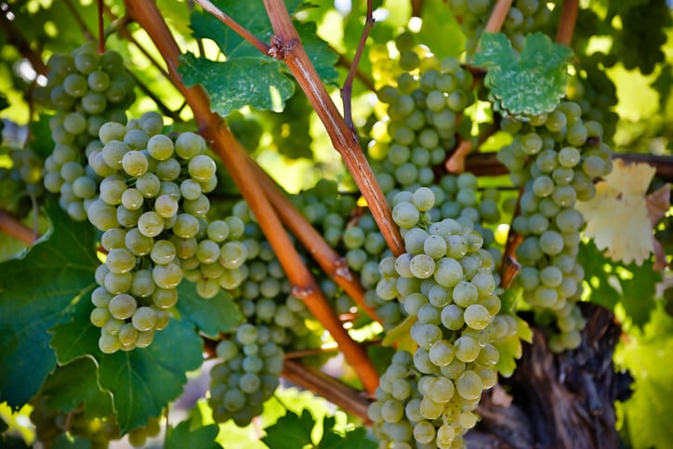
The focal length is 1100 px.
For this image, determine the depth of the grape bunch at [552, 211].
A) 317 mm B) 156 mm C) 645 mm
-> C)
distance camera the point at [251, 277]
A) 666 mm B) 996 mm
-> A)
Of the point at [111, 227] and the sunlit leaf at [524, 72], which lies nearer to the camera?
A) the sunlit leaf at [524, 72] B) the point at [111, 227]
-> B)
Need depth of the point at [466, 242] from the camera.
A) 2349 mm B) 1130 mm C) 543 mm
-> C)
